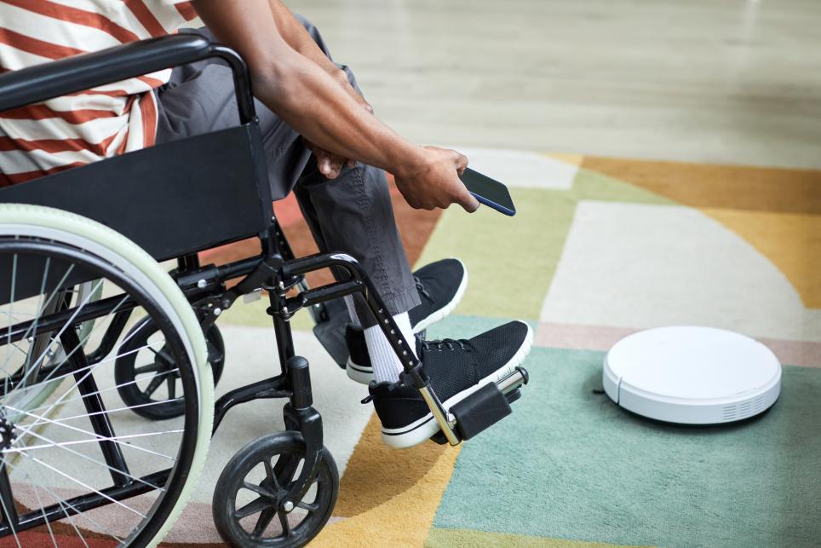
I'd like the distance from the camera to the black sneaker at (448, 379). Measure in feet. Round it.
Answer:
8 feet
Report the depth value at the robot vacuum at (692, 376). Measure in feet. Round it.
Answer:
9 feet
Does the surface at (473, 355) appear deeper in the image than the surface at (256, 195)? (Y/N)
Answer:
Y
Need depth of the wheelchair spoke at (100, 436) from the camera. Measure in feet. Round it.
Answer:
7 feet
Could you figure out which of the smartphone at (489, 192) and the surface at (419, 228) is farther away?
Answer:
The surface at (419, 228)
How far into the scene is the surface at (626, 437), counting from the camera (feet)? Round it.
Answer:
9 feet
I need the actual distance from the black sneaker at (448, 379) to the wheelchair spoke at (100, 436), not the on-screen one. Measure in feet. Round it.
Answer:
2 feet
